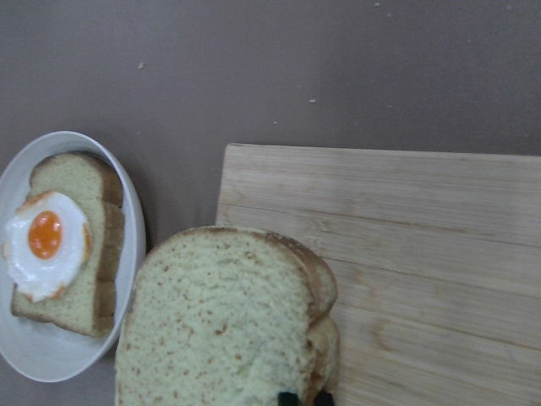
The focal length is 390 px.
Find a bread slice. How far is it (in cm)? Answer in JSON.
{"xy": [228, 325], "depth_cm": 14.4}
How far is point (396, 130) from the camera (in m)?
0.229
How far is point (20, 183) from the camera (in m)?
0.365
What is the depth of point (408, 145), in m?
0.225
